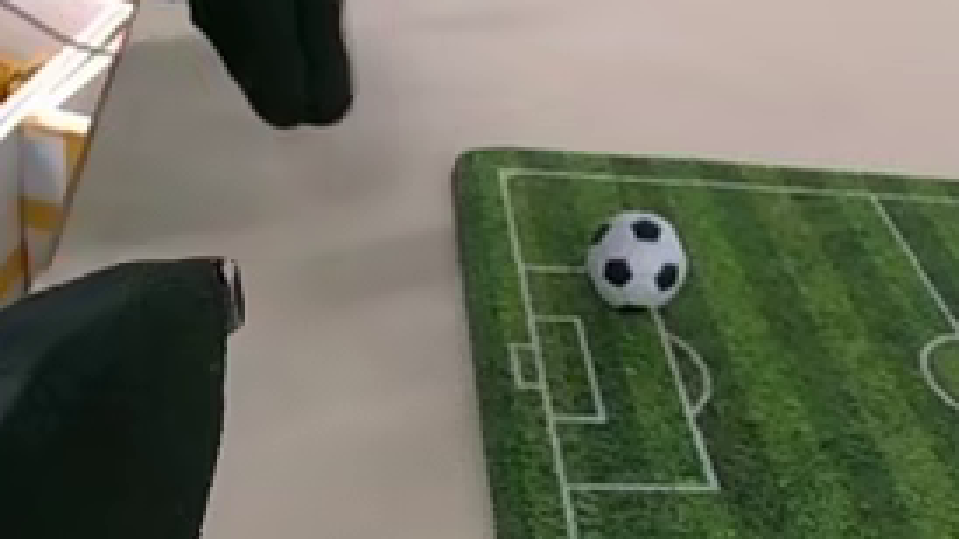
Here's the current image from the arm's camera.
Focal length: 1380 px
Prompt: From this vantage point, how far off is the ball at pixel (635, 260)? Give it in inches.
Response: About 12.1 in from the camera.

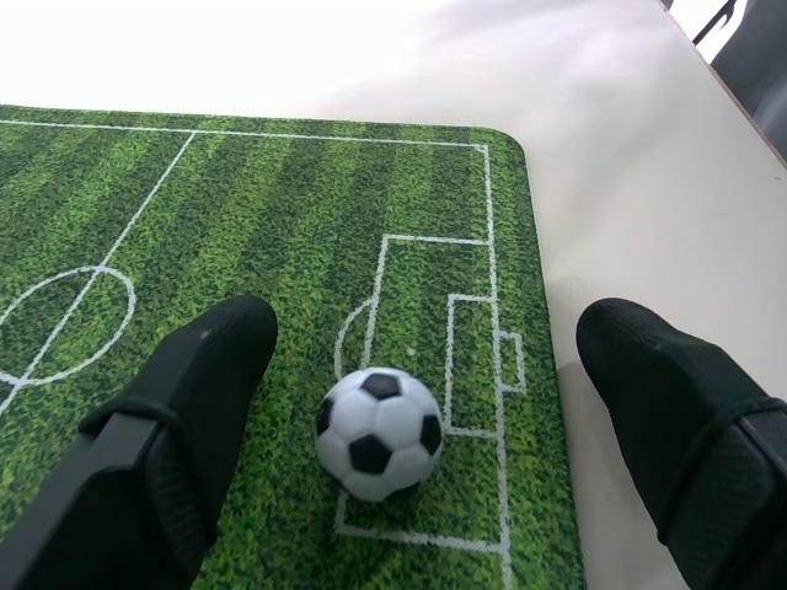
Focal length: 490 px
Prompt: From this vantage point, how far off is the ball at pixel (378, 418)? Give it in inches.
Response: About 3.1 in from the camera.

